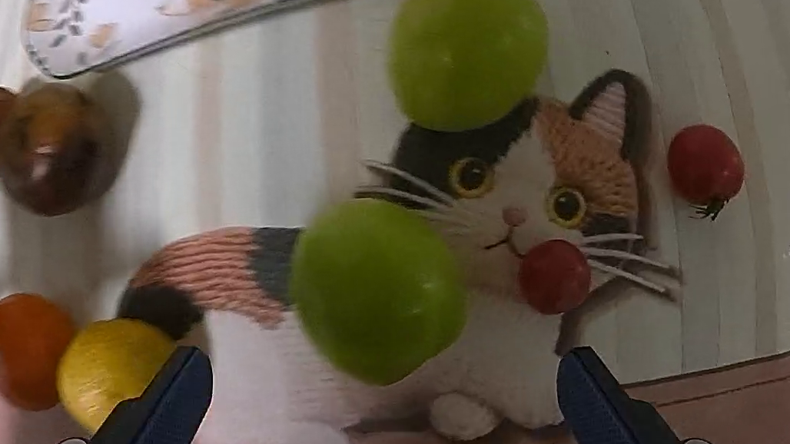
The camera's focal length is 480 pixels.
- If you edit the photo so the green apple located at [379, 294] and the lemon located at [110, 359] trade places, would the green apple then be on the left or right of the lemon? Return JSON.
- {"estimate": "left"}
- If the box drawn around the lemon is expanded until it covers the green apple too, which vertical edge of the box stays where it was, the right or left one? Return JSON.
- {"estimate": "left"}
